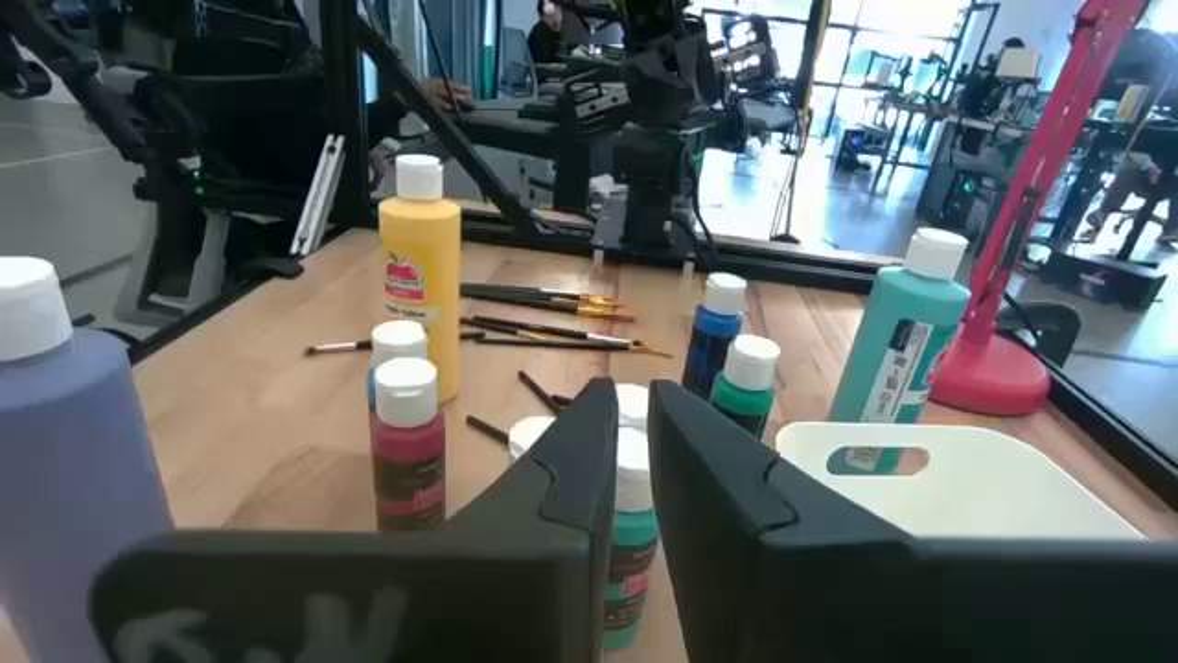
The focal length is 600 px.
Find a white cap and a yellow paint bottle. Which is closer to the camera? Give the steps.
White cap: pixel (34, 315), depth: about 16.8 cm
Yellow paint bottle: pixel (418, 214), depth: about 35.1 cm
Comparison: 16.8 < 35.1
Closer to the camera: white cap
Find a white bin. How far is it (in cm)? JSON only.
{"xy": [991, 490], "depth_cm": 31.0}
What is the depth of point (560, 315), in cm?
56.6
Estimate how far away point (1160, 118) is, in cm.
352.0
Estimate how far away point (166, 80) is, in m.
0.672
